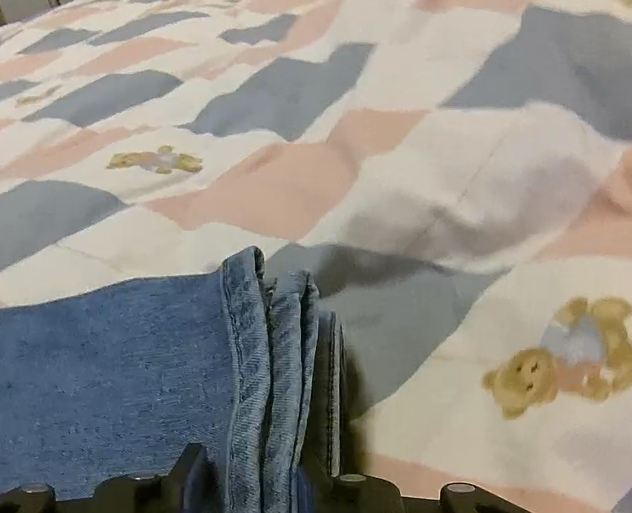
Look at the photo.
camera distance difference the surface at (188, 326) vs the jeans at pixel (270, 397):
44 mm
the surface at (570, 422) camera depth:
163 mm
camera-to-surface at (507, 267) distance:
242 mm
